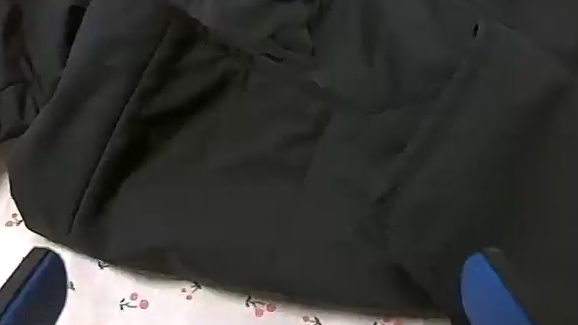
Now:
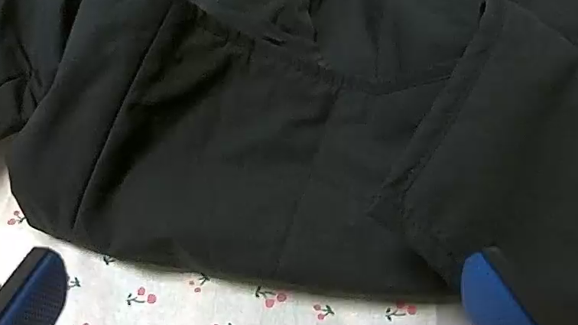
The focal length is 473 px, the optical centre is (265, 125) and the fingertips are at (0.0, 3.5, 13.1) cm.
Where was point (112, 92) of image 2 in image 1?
[113, 103]
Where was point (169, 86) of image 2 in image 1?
[169, 98]
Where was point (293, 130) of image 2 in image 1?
[288, 145]
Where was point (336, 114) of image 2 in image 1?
[329, 131]
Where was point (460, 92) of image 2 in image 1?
[448, 112]
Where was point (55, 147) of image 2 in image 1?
[55, 155]
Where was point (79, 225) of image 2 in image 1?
[75, 231]
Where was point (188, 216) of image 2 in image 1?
[182, 226]
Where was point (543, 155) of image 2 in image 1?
[528, 176]
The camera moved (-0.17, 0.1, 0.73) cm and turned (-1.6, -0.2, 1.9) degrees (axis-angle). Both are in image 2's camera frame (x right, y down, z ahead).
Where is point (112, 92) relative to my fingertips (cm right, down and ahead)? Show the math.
Match in image 1: (113, 103)
Lens distortion: small
Corrected for the turn = (113, 103) rotated by (1.6, 0.2, -1.9) degrees = (114, 95)
Disparity in y = 95 − 92 = 3 px, too small to triangulate
Estimated depth ≈ 25.0 cm
Right of the camera ≈ -8.4 cm
Down from the camera ≈ -1.8 cm
Offset = (right, down, depth) − fingertips = (-8.4, -1.8, 25.0) − (0.0, 3.5, 13.1) = (-8.4, -5.3, 11.9) cm
If I closed now, would that point be between the fingertips? no
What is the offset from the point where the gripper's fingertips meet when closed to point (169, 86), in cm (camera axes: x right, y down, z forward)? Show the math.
Match in image 1: (169, 98)
Lens distortion: small
Corrected for the turn = (169, 98) rotated by (1.6, 0.2, -1.9) degrees = (169, 88)
Disparity in y = 88 − 86 = 2 px, too small to triangulate
Estimated depth ≈ 25.9 cm
Right of the camera ≈ -5.4 cm
Down from the camera ≈ -2.2 cm
Offset = (right, down, depth) − fingertips = (-5.4, -2.2, 25.9) − (0.0, 3.5, 13.1) = (-5.4, -5.7, 12.8) cm
If I closed now, would that point be between the fingertips? no
